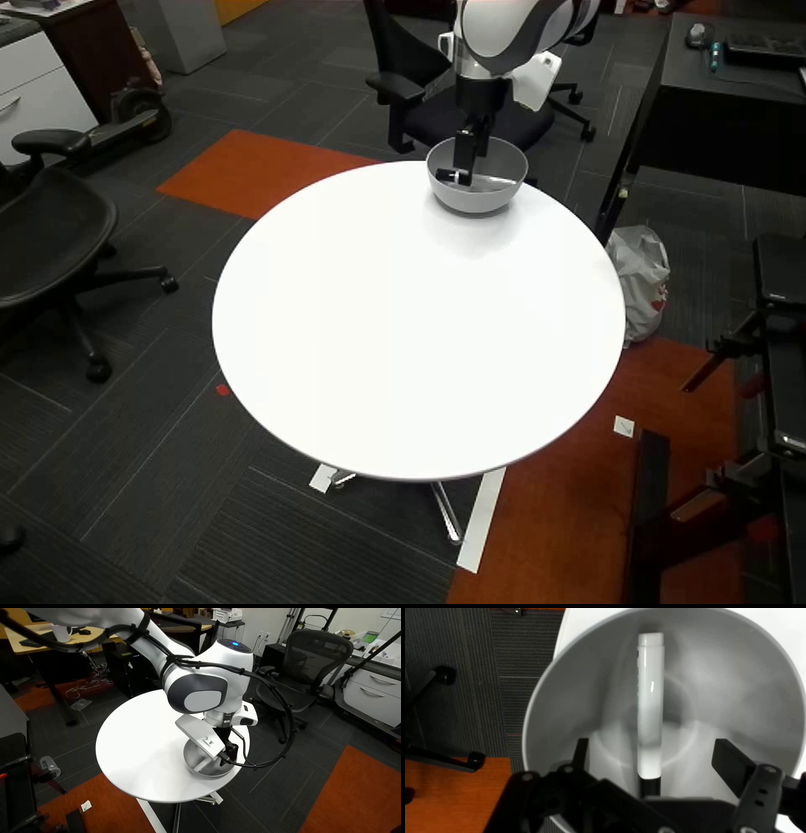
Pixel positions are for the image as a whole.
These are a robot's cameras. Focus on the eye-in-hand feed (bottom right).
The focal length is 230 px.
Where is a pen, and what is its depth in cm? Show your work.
Pixel: (650, 708)
Edges: (637, 715), (662, 715)
Size in the image = 662 - 637 = 25 px
Physical size ~ 1.9 cm
Depth = focal length * physical size / size in the image = 230 * 1.9 / 25 = 17.5 cm
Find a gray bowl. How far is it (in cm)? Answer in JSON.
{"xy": [737, 670], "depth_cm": 16.0}
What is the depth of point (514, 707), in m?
0.936
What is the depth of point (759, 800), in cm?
8.7
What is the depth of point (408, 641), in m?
0.848
